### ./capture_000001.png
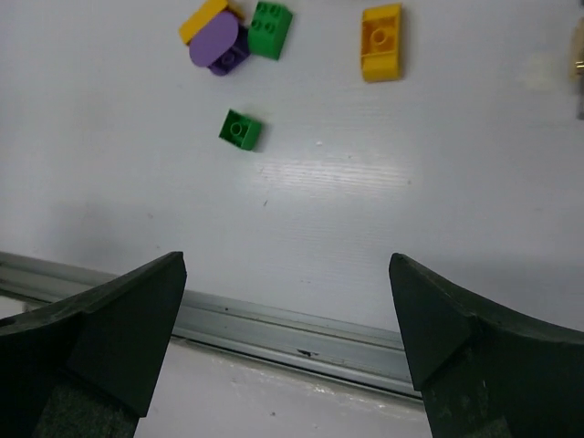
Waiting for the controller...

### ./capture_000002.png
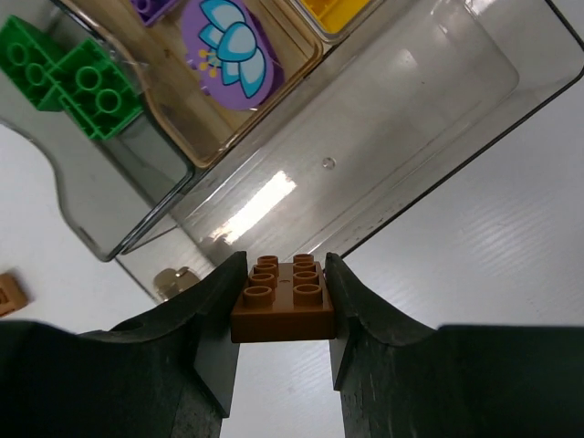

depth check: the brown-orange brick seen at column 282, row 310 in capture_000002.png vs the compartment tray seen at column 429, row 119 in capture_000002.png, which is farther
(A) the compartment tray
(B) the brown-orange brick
(A) the compartment tray
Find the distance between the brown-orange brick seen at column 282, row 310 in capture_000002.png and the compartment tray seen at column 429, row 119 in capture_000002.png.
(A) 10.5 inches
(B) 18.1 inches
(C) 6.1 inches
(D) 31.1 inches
(C) 6.1 inches
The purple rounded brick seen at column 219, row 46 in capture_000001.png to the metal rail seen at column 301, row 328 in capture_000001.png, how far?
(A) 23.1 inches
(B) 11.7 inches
(B) 11.7 inches
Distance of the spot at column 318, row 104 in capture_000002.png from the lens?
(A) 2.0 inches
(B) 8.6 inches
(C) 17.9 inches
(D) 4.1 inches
(B) 8.6 inches
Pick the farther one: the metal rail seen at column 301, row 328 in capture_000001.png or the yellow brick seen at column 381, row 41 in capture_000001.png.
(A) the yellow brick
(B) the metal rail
(B) the metal rail
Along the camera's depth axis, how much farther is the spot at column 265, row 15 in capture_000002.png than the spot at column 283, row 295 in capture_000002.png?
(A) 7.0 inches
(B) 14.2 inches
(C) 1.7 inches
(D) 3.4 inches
(D) 3.4 inches
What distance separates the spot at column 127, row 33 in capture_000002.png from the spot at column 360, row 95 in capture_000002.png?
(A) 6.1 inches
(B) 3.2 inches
(A) 6.1 inches
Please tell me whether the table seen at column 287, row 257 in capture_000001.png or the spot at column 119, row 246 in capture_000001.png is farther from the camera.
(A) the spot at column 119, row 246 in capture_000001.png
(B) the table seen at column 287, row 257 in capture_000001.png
(A) the spot at column 119, row 246 in capture_000001.png
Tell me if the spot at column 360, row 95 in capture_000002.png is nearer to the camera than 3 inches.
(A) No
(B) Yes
(A) No
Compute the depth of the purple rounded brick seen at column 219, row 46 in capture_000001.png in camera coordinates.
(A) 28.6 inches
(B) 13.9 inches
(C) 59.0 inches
(B) 13.9 inches
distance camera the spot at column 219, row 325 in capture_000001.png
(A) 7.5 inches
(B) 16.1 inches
(B) 16.1 inches
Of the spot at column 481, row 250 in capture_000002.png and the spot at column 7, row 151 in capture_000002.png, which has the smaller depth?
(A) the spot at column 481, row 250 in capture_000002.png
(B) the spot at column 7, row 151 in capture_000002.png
(A) the spot at column 481, row 250 in capture_000002.png
